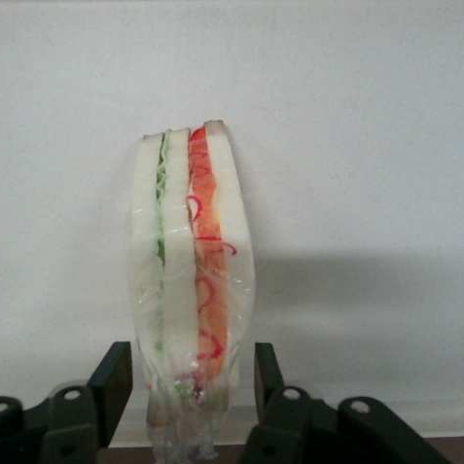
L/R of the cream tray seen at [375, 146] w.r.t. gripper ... Right
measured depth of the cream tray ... 21.6 cm
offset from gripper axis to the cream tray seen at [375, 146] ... Right by 10.1 cm, up by 9.5 cm
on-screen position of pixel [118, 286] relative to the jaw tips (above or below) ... Above
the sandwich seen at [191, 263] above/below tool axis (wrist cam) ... Up by 4.3 cm
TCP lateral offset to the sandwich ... Left by 0.1 cm
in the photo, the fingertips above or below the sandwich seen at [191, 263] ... Below
